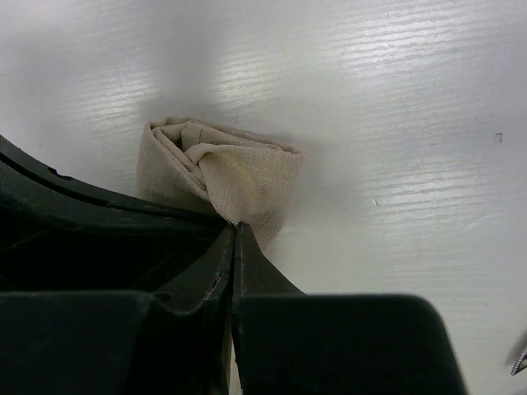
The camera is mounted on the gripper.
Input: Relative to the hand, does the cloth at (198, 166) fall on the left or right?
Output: Left, judging by the image.
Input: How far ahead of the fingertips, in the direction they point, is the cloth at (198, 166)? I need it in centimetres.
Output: Looks like 2.4 centimetres.
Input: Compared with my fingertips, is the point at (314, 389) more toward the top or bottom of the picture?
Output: The point at (314, 389) is nearer the bottom of the picture than the fingertips.
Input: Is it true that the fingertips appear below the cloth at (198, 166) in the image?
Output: Yes.
